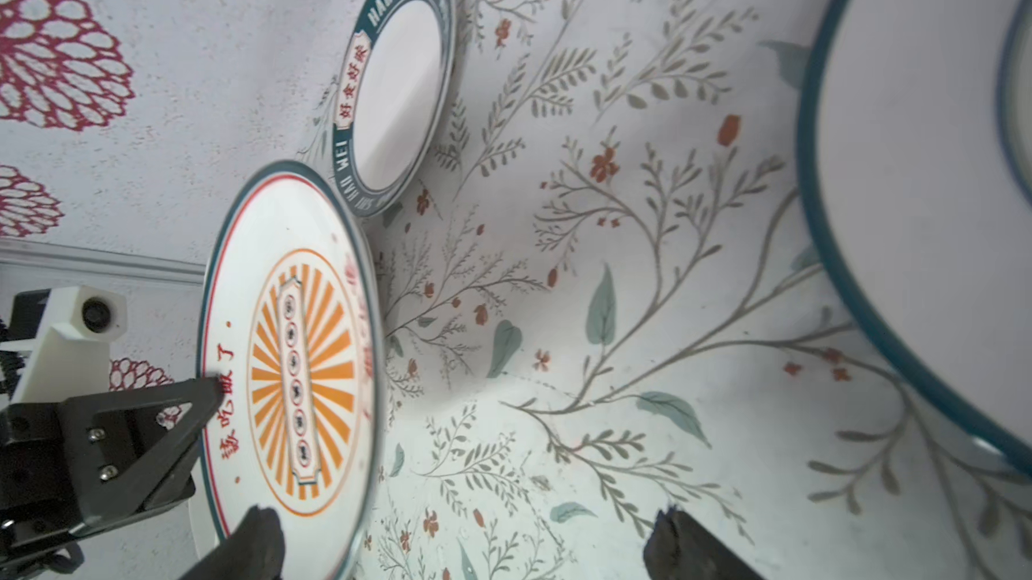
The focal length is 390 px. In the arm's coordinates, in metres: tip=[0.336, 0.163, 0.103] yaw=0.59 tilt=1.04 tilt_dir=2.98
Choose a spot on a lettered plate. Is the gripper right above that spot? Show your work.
Lettered plate: pixel (291, 335)
Where the gripper would land: (643, 477)
Gap right in the picture ≈ -0.108 m
Gap up in the picture ≈ 0.054 m
Picture right, in the arm's axes = (cos(yaw), sin(yaw)) = (cos(0.59), sin(0.59)) = (0.831, 0.556)
Picture up, in the arm's axes = (-sin(yaw), cos(yaw)) = (-0.556, 0.831)
Move = gap right × picture right + gap up × picture up = -0.108 × (0.831, 0.556) + 0.054 × (-0.556, 0.831) = (-0.120, -0.015) m
New position = tip + move = (0.336, 0.163) + (-0.120, -0.015) = (0.216, 0.148) m
Distance to move = √((-0.120)² + (-0.015)²) = 0.121 m
Lined up (within 0.02 m)? 0.121 ≥ 0.02, so no
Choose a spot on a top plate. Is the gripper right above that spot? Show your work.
Top plate: pixel (395, 71)
Where the gripper would land: (643, 477)
Gap right in the picture ≈ -0.169 m
Gap up in the picture ≈ 0.260 m
Picture right, in the arm's axes = (cos(yaw), sin(yaw)) = (cos(0.59), sin(0.59)) = (0.831, 0.556)
Picture up, in the arm's axes = (-sin(yaw), cos(yaw)) = (-0.556, 0.831)
Move = gap right × picture right + gap up × picture up = -0.169 × (0.831, 0.556) + 0.260 × (-0.556, 0.831) = (-0.285, 0.122) m
New position = tip + move = (0.336, 0.163) + (-0.285, 0.122) = (0.051, 0.285) m
Distance to move = √((-0.285)² + 0.122²) = 0.310 m
Lined up (within 0.02 m)? 0.310 ≥ 0.02, so no
